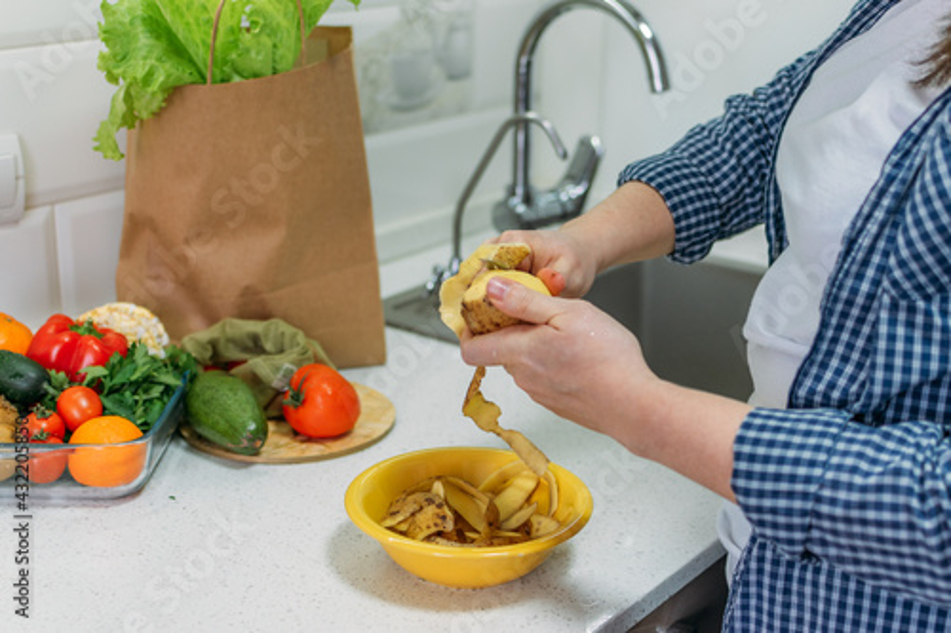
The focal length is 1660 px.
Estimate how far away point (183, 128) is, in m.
1.611
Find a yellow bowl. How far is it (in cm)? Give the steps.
Pixel: (451, 557)
Edge pixels: (345, 500), (577, 533)
Size in the image = √((577 - 345)² + (533 - 500)²) = 234 px
Physical size ≈ 19.6 cm
Distance from the camera = focal length · physical size / size in the image = 1660 · 19.6 / 234 = 139.0 cm
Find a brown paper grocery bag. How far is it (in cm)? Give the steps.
Pixel: (257, 206)
Edge pixels: (257, 80), (257, 316)
Size in the image = 316 - 80 = 236 px
Physical size ≈ 23.7 cm
Distance from the camera = focal length · physical size / size in the image = 1660 · 23.7 / 236 = 166.7 cm
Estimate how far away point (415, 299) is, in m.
2.010
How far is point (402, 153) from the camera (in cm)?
213.4
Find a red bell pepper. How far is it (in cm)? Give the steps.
Pixel: (75, 345)
Edge pixels: (29, 346), (128, 345)
Size in the image = √((128 - 29)² + (346 - 345)²) = 99 px
Physical size ≈ 9.2 cm
Distance from the camera = focal length · physical size / size in the image = 1660 · 9.2 / 99 = 154.3 cm
